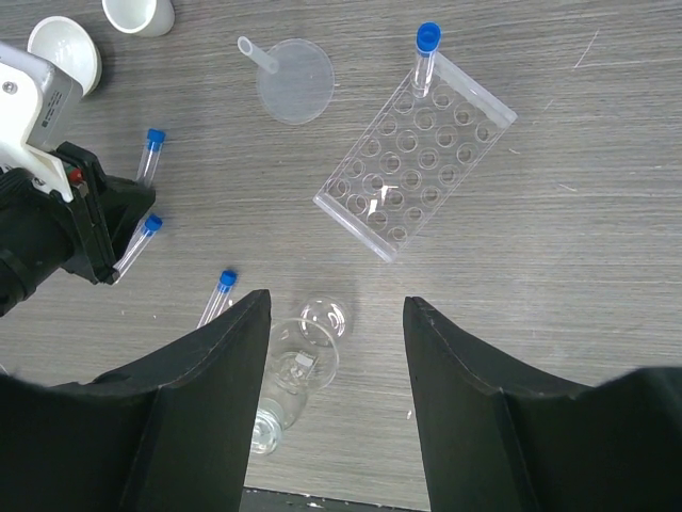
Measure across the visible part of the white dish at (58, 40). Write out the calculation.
Physical size ≈ 6.3 cm
Edge pixels: (37, 25), (100, 74)
Size in the image = √((100 − 37)² + (74 − 25)²) = 80 px
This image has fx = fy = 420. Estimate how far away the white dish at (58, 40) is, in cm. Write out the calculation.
Distance from the camera = focal length × physical size / size in the image = 420 × 6.3 / 80 = 33.1 cm
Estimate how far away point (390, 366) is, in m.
0.359
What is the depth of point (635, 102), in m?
0.288
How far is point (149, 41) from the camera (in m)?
0.344
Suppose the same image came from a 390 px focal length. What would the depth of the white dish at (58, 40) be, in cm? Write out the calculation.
Distance from the camera = focal length × physical size / size in the image = 390 × 6.3 / 80 = 30.7 cm
